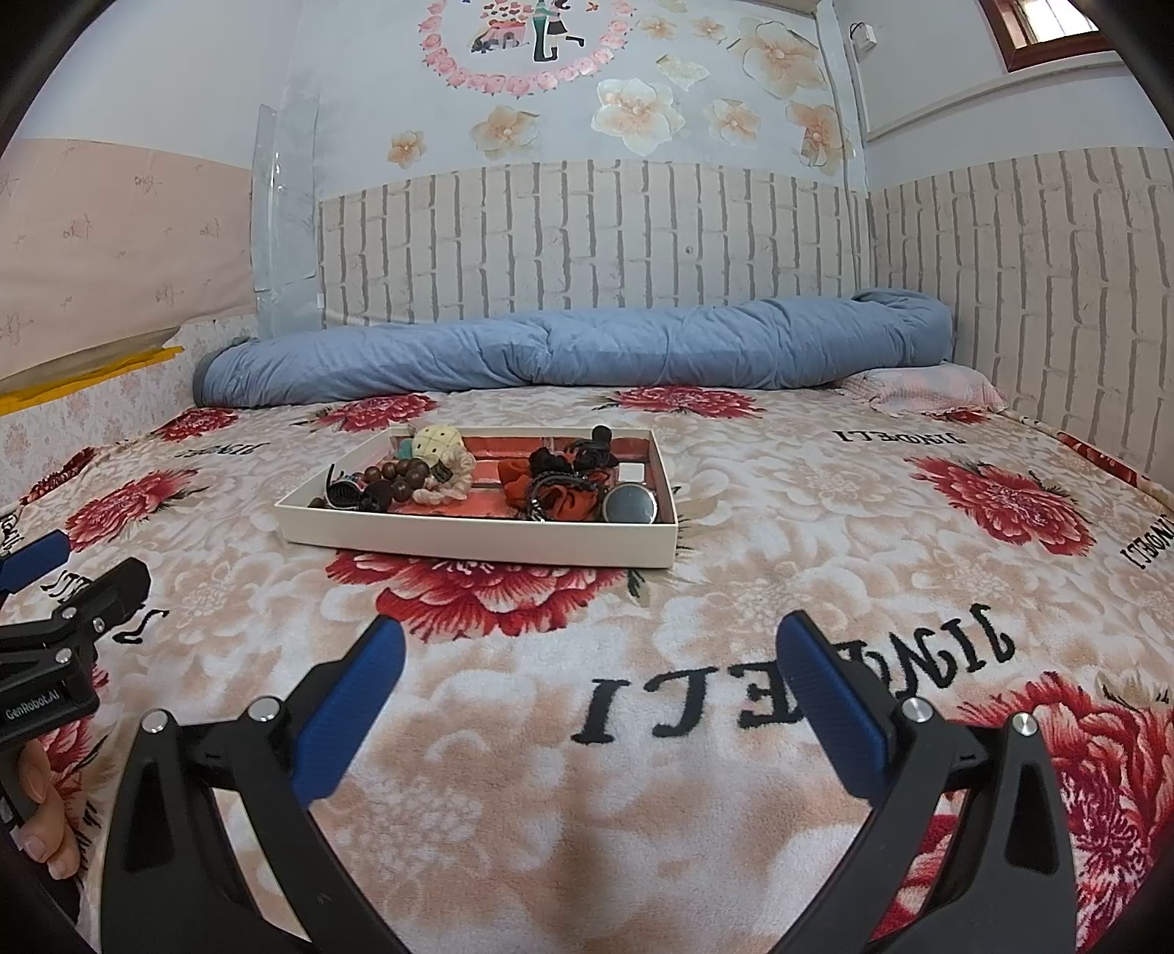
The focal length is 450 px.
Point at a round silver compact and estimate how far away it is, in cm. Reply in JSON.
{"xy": [631, 505], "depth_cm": 34.3}
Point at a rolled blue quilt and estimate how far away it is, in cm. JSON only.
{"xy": [587, 348], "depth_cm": 90.6}
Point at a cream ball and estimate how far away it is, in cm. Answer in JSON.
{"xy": [438, 442], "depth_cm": 46.1}
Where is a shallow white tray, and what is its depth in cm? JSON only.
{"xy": [468, 544], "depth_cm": 31.6}
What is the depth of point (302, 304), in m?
1.22
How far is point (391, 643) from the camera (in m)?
0.10
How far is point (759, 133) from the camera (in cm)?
104.6
